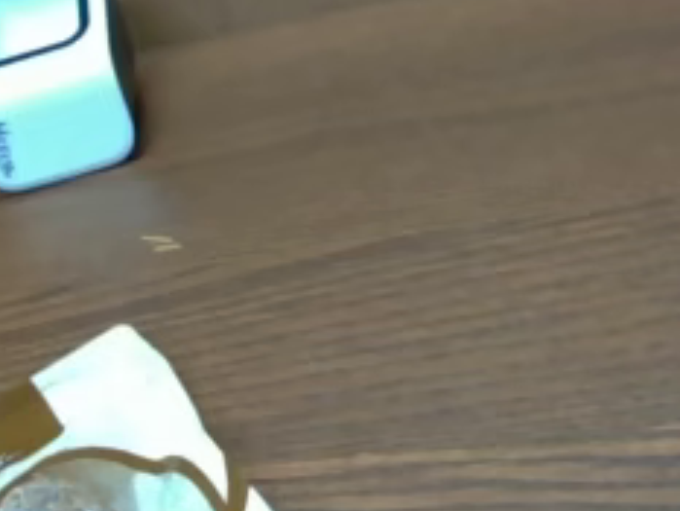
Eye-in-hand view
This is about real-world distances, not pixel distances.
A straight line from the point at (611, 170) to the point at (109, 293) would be 9 inches long.
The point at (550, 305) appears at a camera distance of 14 inches.
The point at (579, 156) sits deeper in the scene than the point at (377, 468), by 4 inches.
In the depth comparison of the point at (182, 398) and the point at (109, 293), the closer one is the point at (182, 398).
